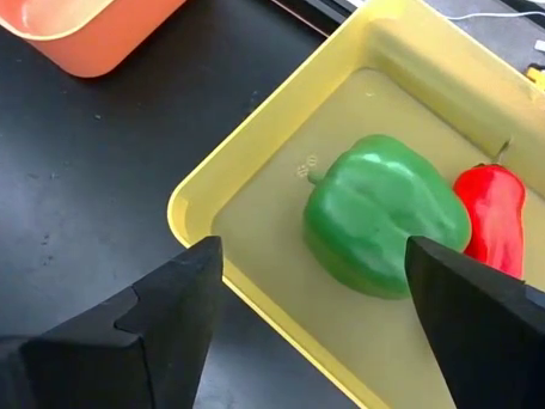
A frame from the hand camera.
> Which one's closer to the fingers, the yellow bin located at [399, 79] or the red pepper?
red pepper
